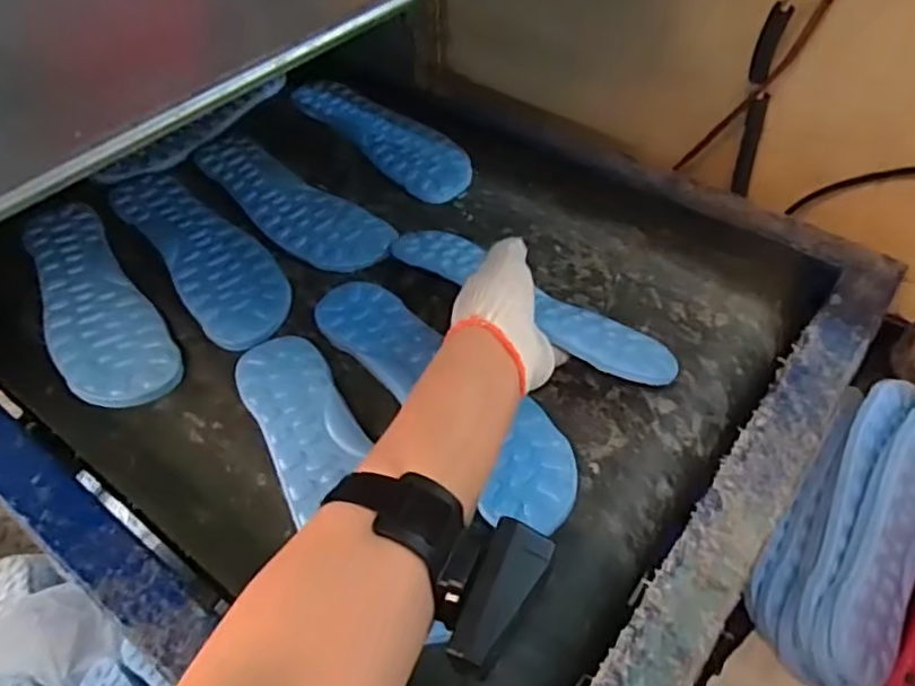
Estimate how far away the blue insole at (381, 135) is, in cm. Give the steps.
Edges: (317, 81), (464, 192)
True size ≈ 19.8 cm
Size in pixels = √((464 − 317)² + (192 − 81)²) = 184 px
Focal length ≈ 700 px
Depth = focal length × true size / size in pixels = 700 × 19.8 / 184 = 75.3 cm
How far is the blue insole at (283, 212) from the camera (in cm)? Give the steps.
Edges: (198, 151), (378, 261)
True size ≈ 20.4 cm
Size in pixels = √((378 − 198)² + (261 − 151)²) = 211 px
Depth = focal length × true size / size in pixels = 700 × 20.4 / 211 = 67.7 cm
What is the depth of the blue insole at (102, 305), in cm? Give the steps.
Edges: (31, 219), (146, 403)
True size ≈ 18.5 cm
Size in pixels = √((146 − 31)² + (403 − 219)²) = 217 px
Depth = focal length × true size / size in pixels = 700 × 18.5 / 217 = 59.7 cm
